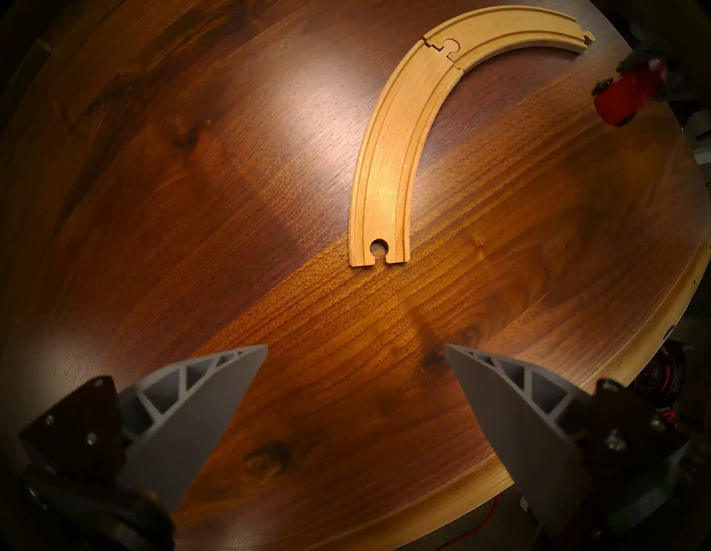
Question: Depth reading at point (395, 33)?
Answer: 17.7 centimeters

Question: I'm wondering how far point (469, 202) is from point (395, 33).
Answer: 14.2 centimeters

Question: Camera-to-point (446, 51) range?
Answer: 16.7 centimeters

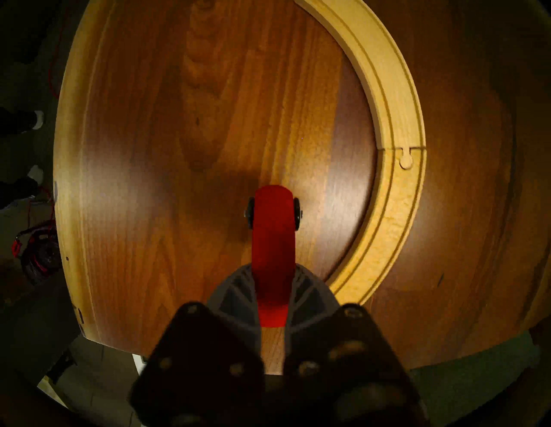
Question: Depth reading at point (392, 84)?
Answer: 14.6 centimeters

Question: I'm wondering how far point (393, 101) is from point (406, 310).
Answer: 20.4 centimeters

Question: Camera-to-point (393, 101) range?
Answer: 14.9 centimeters

